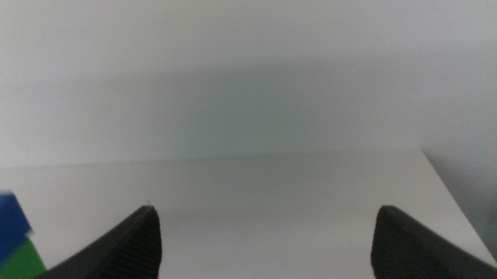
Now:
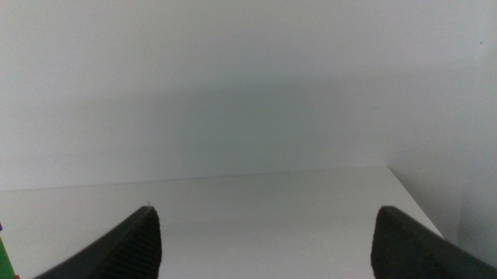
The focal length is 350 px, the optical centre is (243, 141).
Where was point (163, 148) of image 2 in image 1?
[168, 128]
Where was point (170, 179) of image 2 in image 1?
[175, 159]
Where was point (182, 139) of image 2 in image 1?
[188, 120]
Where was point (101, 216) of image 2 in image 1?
[107, 200]
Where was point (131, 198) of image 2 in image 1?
[137, 179]
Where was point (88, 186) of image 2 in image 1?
[93, 165]
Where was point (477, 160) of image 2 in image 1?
out of view
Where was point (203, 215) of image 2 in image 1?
[211, 202]
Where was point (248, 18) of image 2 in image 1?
out of view
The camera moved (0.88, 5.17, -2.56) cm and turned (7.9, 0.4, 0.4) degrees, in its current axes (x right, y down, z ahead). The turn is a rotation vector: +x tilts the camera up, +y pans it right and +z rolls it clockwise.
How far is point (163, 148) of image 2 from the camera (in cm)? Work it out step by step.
In image 1: (168, 128)
Lens distortion: small
With the camera's turn undone = (168, 128) rotated by (-7.9, -0.4, -0.4) degrees = (165, 177)
Shift in y = 177 − 148 = 29 px
Pixels from centre = 177 − 141 = 36 px
Depth = (focal length × move down − pixels from centre × move ahead) ÷ shift = (350 × 5.17 − 36 × (-2.56)) ÷ 29 = (1809.5 − (-92.16)) ÷ 29 = 1901.66 ÷ 29 = 65.6 cm
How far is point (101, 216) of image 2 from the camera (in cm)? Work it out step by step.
In image 1: (107, 200)
Lens distortion: small
With the camera's turn undone = (107, 200) rotated by (-7.9, -0.4, -0.4) degrees = (100, 252)
Shift in y = 252 − 216 = 36 px
Pixels from centre = 252 − 141 = 111 px
Depth = (focal length × move down − pixels from centre × move ahead) ÷ shift = (350 × 5.17 − 111 × (-2.56)) ÷ 36 = (1809.5 − (-284.16)) ÷ 36 = 2093.66 ÷ 36 = 58.2 cm
